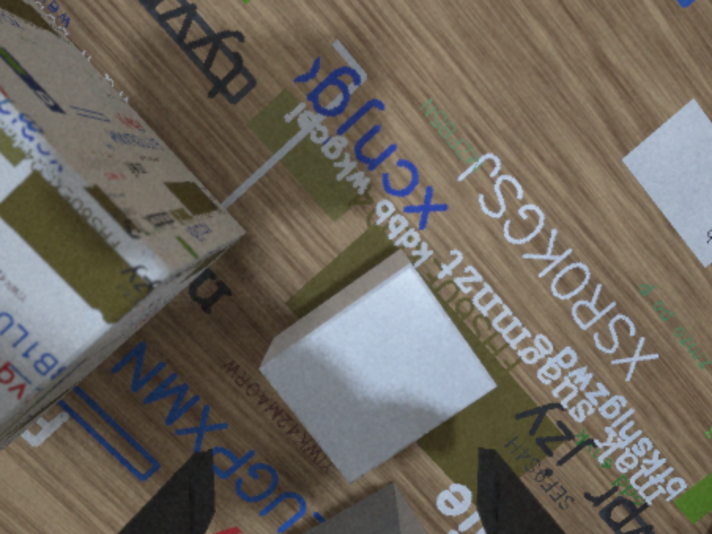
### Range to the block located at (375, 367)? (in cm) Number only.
14.4

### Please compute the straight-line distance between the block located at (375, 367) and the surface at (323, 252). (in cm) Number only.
4.2

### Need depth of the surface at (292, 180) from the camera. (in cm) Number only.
16.6

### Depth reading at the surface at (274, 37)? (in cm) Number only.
16.0

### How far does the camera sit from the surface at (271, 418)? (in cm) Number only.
17.7

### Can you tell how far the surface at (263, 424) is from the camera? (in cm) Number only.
17.8

